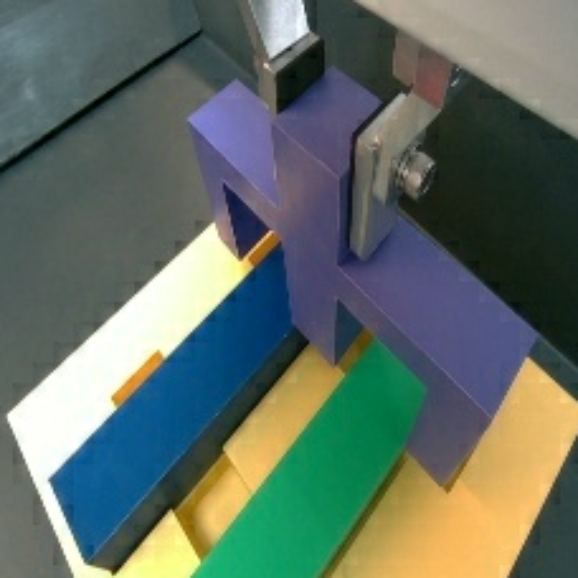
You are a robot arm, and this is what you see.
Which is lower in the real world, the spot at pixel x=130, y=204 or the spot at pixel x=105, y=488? spot at pixel x=130, y=204
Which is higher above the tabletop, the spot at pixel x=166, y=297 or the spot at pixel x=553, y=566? spot at pixel x=166, y=297
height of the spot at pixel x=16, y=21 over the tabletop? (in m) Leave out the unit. 0.060
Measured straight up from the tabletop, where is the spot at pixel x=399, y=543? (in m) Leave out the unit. 0.053
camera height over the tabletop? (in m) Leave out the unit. 0.266
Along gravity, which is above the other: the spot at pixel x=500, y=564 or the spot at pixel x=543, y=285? spot at pixel x=500, y=564
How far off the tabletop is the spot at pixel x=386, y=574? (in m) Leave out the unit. 0.054
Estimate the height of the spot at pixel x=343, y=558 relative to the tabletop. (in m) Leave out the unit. 0.054
